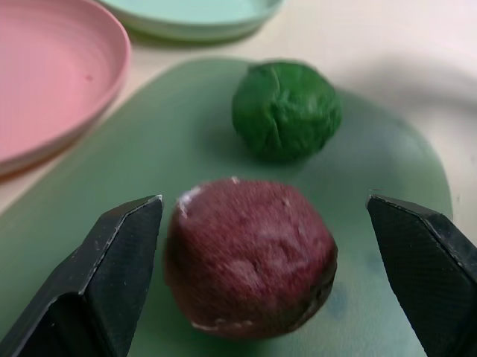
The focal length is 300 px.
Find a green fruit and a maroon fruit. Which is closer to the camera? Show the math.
Green fruit: at (285, 107), depth ≈ 14.1 cm
Maroon fruit: at (250, 254), depth ≈ 8.3 cm
Comparison: 8.3 < 14.1
Answer: maroon fruit
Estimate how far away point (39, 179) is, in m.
0.152
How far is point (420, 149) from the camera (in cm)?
20.0
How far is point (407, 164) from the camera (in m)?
0.189
